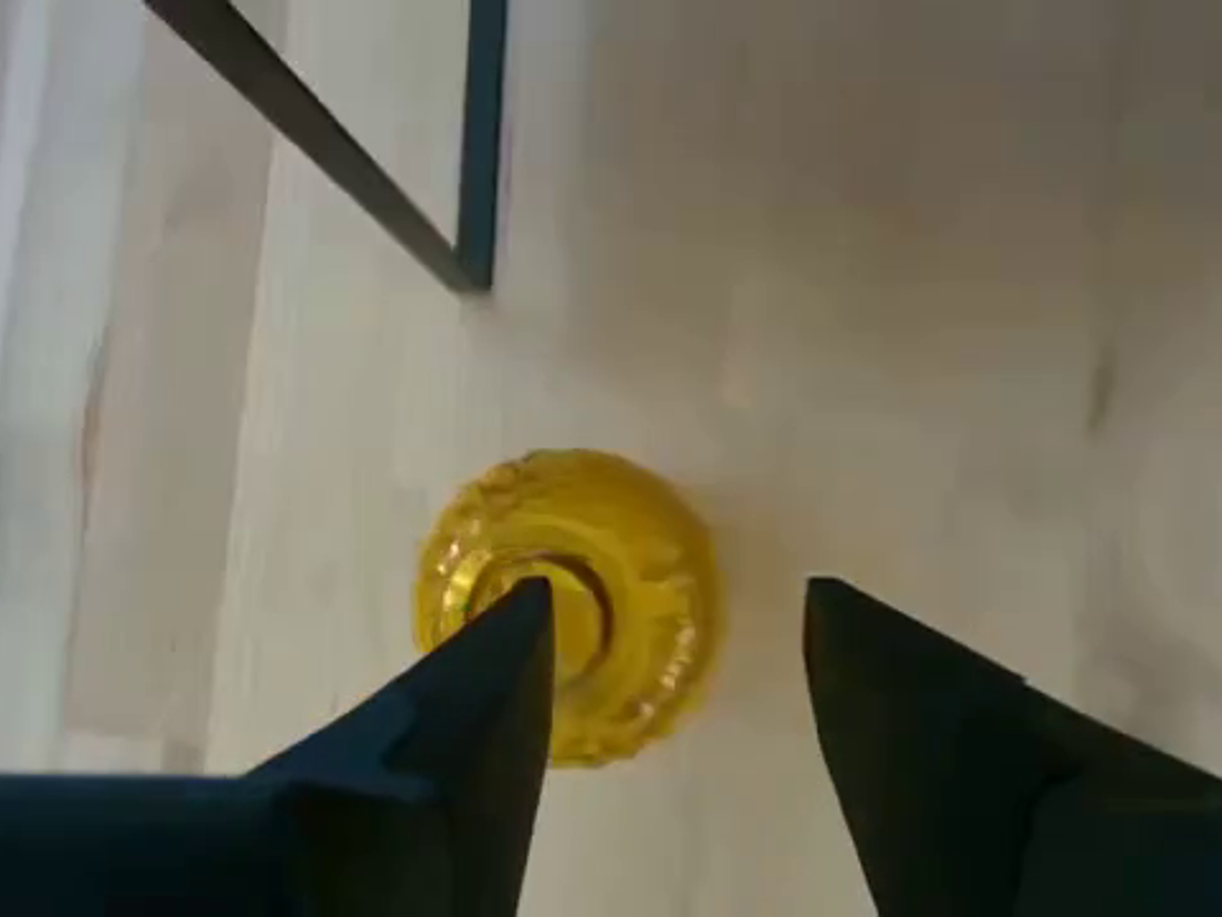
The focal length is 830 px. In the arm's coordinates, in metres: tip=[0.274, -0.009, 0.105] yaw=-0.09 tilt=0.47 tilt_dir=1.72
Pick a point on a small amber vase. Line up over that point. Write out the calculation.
Small amber vase: pixel (568, 518)
Where the gripper would land: (682, 600)
Error right in the image ≈ -0.018 m
Error up in the image ≈ 0.013 m
Image right, in the arm's axes = (cos(yaw), sin(yaw)) = (cos(-0.09), sin(-0.09)) = (0.996, -0.090)
Image up, in the arm's axes = (-sin(yaw), cos(yaw)) = (0.090, 0.996)
Move = error right × image right + error up × image up = -0.018 × (0.996, -0.090) + 0.013 × (0.090, 0.996) = (-0.017, 0.015) m
Goal = tip + move = (0.274, -0.009) + (-0.017, 0.015) = (0.257, 0.006) m
Length of the move = √((-0.017)² + 0.015²) = 0.023 m
Already lined up (within 0.02 m)? 0.023 ≥ 0.02, so no
